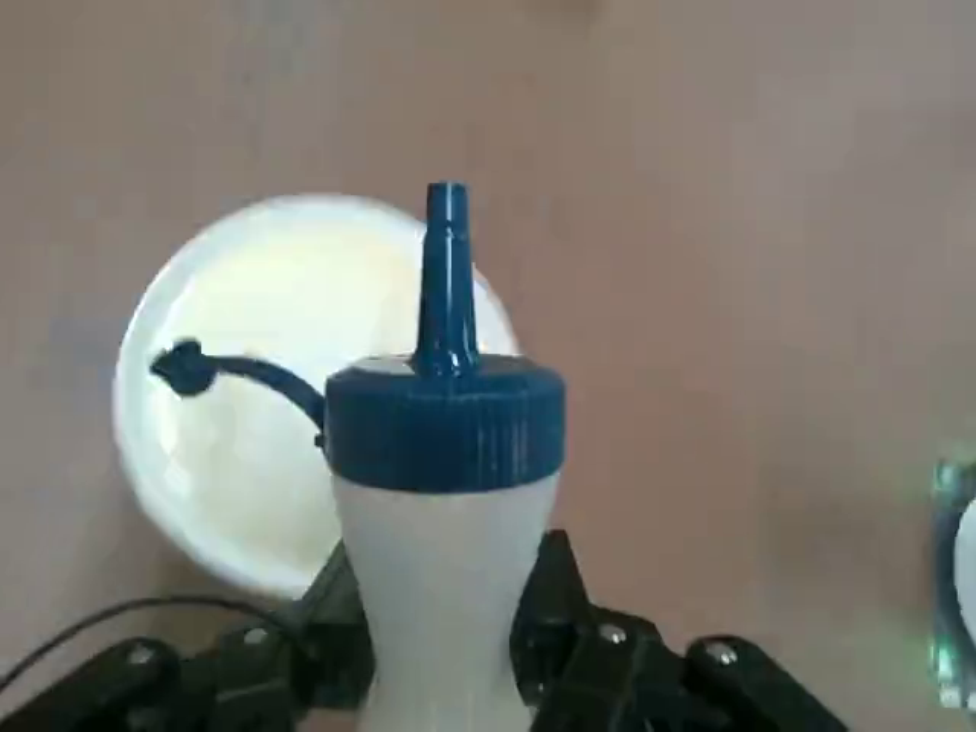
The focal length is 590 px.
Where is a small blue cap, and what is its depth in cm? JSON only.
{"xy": [449, 418], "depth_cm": 9.2}
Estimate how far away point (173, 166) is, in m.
0.277
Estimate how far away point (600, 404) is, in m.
0.365
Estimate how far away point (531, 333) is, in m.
0.351
